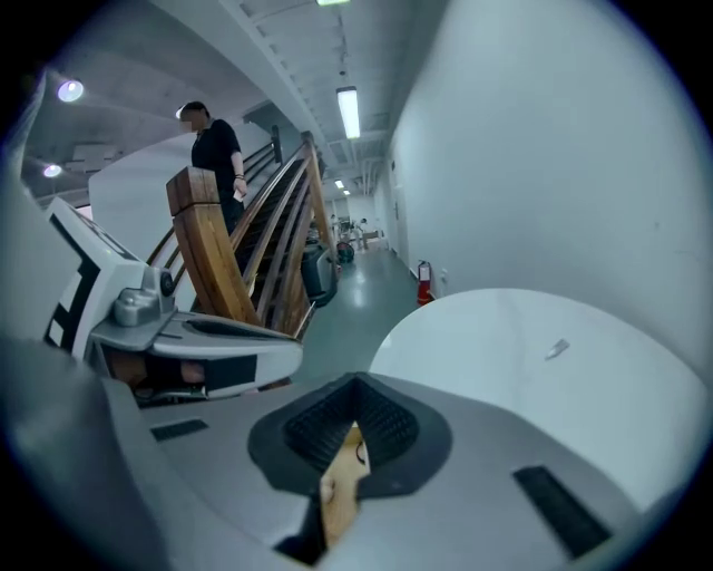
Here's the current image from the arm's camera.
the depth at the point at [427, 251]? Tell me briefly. I'd estimate 1.69m.
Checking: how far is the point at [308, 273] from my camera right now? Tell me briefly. It's about 1.85m away.
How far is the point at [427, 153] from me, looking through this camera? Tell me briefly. Around 1.17m.
